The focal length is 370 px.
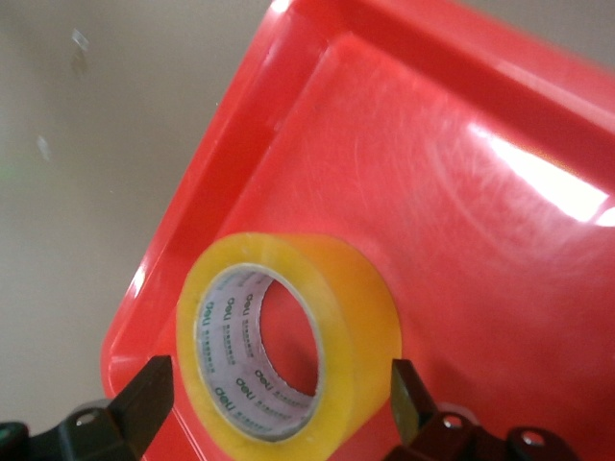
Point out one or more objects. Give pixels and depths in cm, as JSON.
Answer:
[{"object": "tray", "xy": [538, 183], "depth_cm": 14.9}]

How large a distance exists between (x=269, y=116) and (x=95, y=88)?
0.236m

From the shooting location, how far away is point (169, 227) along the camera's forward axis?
0.789 feet

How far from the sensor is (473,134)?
16.3 centimetres

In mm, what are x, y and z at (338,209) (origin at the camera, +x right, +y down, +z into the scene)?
(16, -12, 202)

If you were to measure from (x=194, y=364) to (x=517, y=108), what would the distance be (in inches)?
7.71

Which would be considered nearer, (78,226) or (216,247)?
(216,247)

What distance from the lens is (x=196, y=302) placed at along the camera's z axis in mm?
200

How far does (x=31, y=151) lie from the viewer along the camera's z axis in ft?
1.436

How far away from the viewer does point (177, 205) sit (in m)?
0.235

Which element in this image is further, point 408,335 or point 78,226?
point 78,226

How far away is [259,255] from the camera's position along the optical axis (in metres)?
0.172

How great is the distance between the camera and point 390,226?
0.185m

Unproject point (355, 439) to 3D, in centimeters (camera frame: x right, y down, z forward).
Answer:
(2.4, 11.2, 19.9)

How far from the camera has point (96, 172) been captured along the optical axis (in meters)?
0.351

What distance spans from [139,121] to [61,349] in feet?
0.863

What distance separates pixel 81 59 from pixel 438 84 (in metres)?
0.365

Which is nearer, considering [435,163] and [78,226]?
[435,163]
